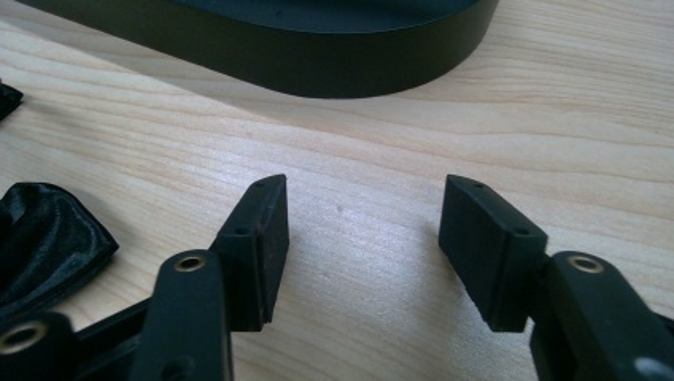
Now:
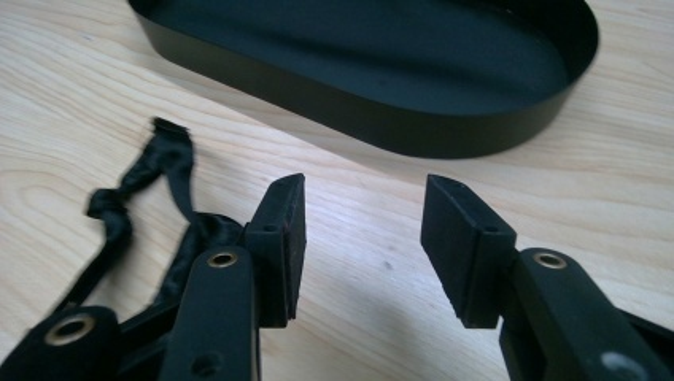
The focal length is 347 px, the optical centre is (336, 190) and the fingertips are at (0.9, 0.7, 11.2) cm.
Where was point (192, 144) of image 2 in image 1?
[26, 98]
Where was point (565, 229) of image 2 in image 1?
[486, 169]
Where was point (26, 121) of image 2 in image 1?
out of view
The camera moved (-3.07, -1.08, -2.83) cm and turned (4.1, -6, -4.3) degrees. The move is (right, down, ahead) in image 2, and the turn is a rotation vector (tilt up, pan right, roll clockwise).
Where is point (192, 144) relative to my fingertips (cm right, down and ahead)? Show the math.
Same point in image 1: (26, 98)
Lens distortion: small
With the camera's turn undone = (26, 98) rotated by (-4.1, 6, 4.3) degrees = (96, 111)
Disparity in x = 96 - 192 = -96 px
Pixels from centre = 96 - 336 = -240 px
Depth = (focal length * move right - pixels from centre * move ahead) / disparity = (347 * (-3.07) - (-240) * (-2.83)) / (-96) = (-1065.29 - 679.2) / (-96) = -1744.49 / (-96) = 18.2 cm
Right of the camera = (x - centre x) * depth / focal length = (192 - 336) * 18.2 / 347 = -7.6 cm
Down from the camera = (y - centre y) * depth / focal length = (144 - 190) * 18.2 / 347 = -2.4 cm
Offset = (right, down, depth) - fingertips = (-7.6, -2.4, 18.2) - (0.9, 0.7, 11.2) = (-8.5, -3.1, 7.0) cm
Between the fingers? no
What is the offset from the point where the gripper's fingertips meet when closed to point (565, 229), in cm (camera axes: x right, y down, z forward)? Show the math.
Same point in image 1: (486, 169)
Lens distortion: small
With the camera's turn undone = (486, 169) rotated by (-4.1, 6, 4.3) degrees = (531, 207)
Disparity in x = 531 - 565 = -34 px
Pixels from centre = 531 - 336 = 195 px
Depth = (focal length * move right - pixels from centre * move ahead) / disparity = (347 * (-3.07) - 195 * (-2.83)) / (-34) = (-1065.29 - (-551.85)) / (-34) = -513.44 / (-34) = 15.1 cm
Right of the camera = (x - centre x) * depth / focal length = (565 - 336) * 15.1 / 347 = 10.0 cm
Down from the camera = (y - centre y) * depth / focal length = (229 - 190) * 15.1 / 347 = 1.7 cm
Offset = (right, down, depth) - fingertips = (10.0, 1.7, 15.1) - (0.9, 0.7, 11.2) = (9.1, 1.0, 3.9) cm
Between the fingers? no
